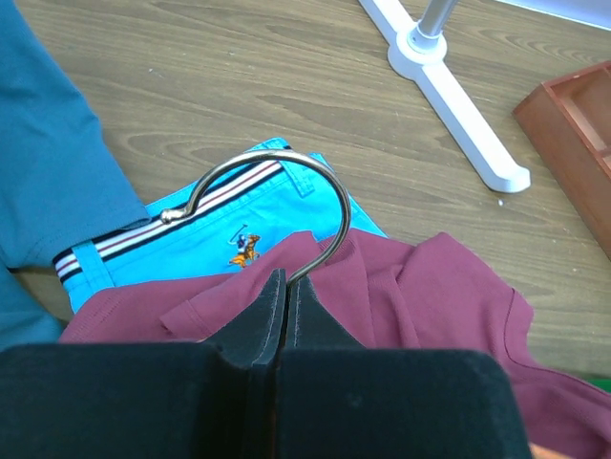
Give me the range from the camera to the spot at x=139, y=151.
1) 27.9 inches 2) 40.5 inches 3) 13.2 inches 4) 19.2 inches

3)

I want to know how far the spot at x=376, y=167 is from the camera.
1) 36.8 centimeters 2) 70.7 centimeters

1)

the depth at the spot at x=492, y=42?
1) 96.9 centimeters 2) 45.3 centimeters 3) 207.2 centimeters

2)

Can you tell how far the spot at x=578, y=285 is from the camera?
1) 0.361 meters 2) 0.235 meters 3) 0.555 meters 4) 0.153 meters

1)

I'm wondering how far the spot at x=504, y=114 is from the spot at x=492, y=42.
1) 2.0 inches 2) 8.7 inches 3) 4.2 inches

3)

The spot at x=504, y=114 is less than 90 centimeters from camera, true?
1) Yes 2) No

1)

